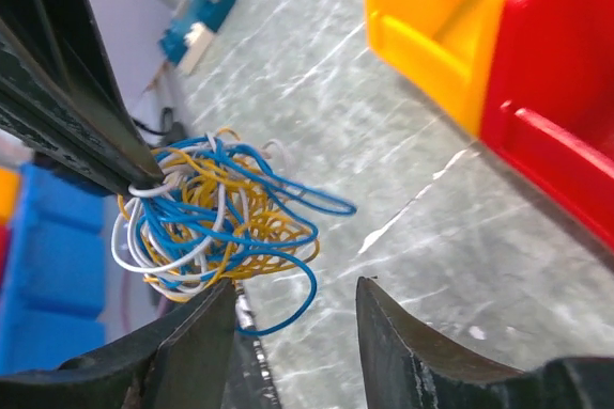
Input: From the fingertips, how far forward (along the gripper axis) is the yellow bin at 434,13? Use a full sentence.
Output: Moving straight along its axis, the tool tip reaches the level of the yellow bin at 434,13 after 20.3 centimeters.
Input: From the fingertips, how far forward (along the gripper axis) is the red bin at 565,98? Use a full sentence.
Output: Moving straight along its axis, the tool tip reaches the level of the red bin at 565,98 after 8.4 centimeters.
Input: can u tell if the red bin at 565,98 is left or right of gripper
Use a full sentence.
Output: Measured against the claw, the red bin at 565,98 lies right.
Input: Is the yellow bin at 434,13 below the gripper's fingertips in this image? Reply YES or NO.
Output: NO.
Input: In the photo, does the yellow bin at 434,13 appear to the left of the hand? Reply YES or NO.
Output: NO
